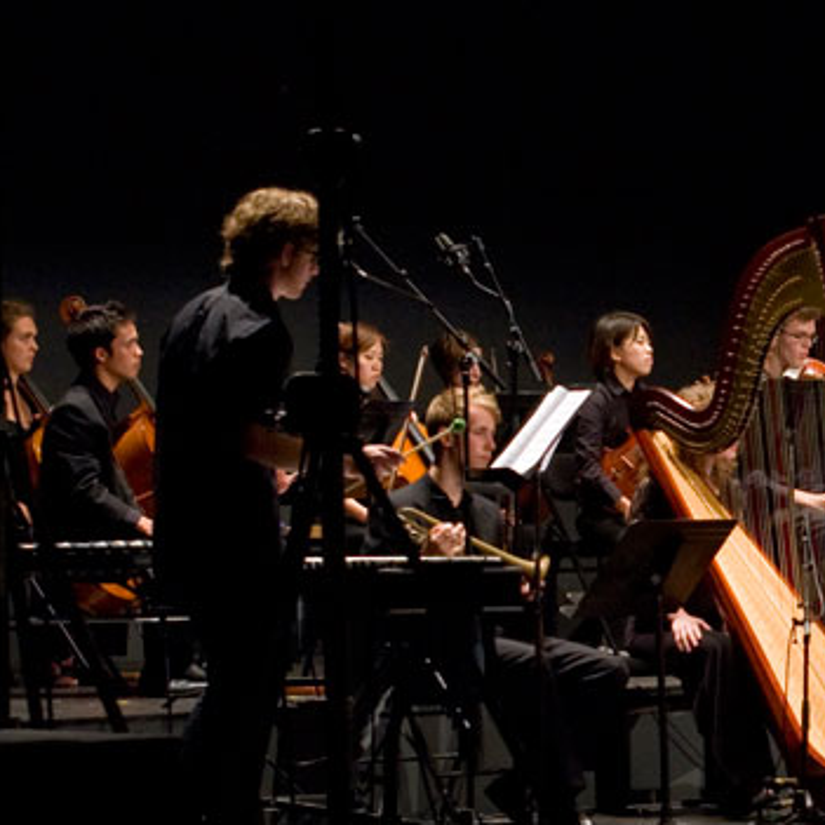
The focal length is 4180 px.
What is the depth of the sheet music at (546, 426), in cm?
1043.0
